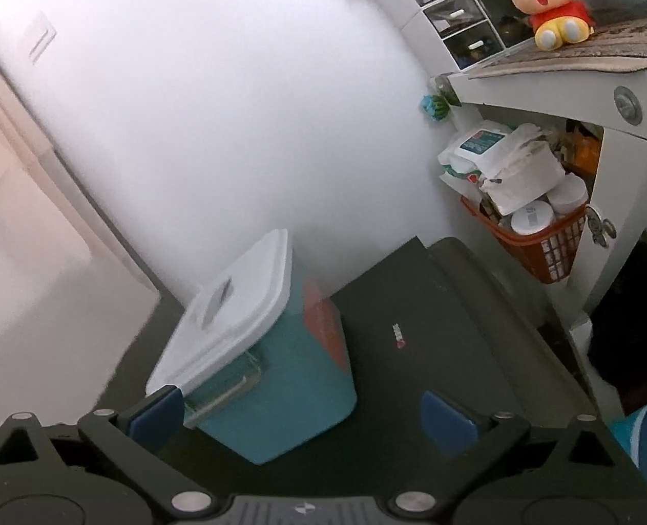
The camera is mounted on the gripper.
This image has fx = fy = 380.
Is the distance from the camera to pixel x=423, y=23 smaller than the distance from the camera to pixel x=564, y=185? no
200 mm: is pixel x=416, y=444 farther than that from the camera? yes
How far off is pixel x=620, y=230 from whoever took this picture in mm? approx. 211 mm
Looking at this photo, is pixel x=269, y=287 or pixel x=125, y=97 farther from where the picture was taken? pixel x=125, y=97
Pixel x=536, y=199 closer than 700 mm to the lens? yes
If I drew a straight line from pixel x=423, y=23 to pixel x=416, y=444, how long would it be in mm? approx. 475 mm
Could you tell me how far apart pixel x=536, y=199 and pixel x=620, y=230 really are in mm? approx. 162 mm
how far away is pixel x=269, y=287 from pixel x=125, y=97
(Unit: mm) approx. 481 mm
